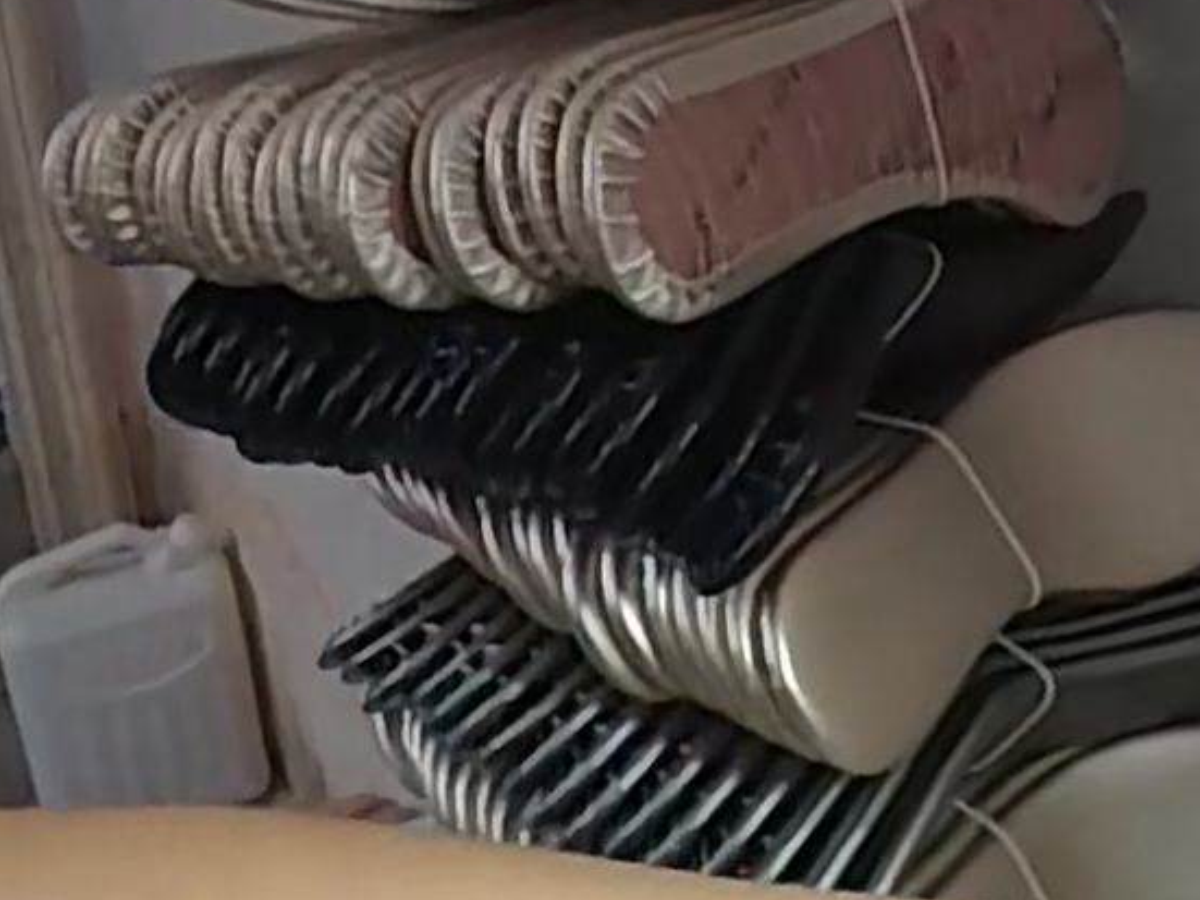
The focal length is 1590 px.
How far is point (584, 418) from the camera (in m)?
0.417
